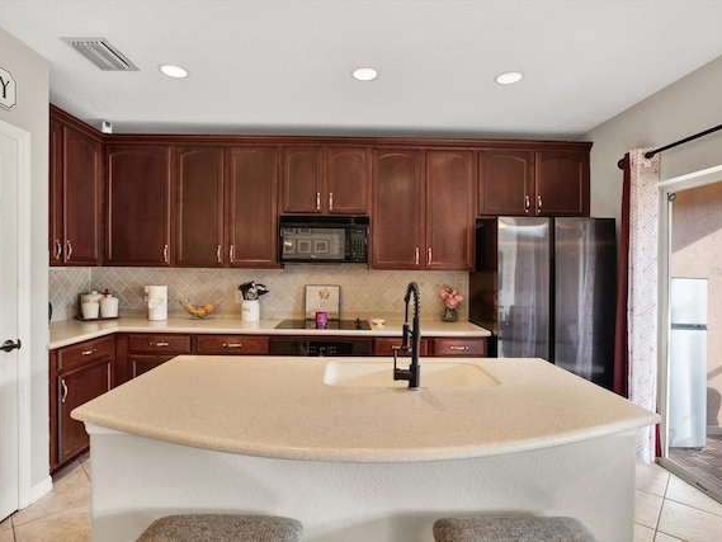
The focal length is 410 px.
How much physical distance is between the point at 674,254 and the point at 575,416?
2.25m

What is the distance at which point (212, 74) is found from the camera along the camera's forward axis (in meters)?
2.47

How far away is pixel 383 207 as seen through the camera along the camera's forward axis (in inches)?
135

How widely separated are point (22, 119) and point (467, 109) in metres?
2.76

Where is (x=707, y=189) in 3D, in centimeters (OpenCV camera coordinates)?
(210, -49, 253)

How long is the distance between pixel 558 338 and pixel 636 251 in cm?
76

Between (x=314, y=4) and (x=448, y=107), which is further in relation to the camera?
(x=448, y=107)

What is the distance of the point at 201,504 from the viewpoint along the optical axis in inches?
49.6

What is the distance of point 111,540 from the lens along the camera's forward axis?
1266 millimetres

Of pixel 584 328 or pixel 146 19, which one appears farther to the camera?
pixel 584 328

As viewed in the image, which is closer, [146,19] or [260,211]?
[146,19]

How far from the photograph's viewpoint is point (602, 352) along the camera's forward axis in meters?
3.01

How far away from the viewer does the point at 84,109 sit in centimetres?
304

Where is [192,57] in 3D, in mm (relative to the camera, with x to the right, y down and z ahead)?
(-950, -1197, 2275)

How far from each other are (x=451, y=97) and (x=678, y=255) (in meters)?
1.86

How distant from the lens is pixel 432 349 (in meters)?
3.11

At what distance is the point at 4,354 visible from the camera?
204 cm

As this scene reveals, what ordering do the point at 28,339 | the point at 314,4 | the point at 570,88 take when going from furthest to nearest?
1. the point at 570,88
2. the point at 28,339
3. the point at 314,4

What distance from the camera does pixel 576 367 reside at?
299 centimetres

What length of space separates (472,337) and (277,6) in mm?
2446

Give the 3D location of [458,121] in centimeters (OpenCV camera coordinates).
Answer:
(77, -119, 326)

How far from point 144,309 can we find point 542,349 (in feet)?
11.0

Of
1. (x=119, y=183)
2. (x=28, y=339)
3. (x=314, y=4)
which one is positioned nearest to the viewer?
(x=314, y=4)
